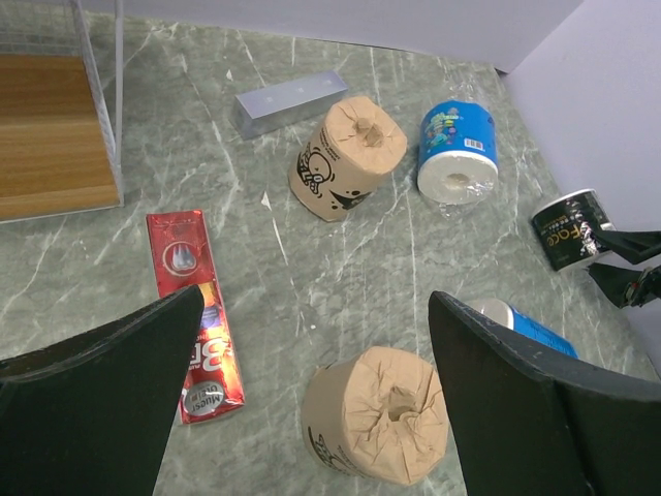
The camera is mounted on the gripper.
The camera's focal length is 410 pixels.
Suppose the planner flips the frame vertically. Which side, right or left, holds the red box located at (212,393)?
left
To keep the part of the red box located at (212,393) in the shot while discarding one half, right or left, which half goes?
right
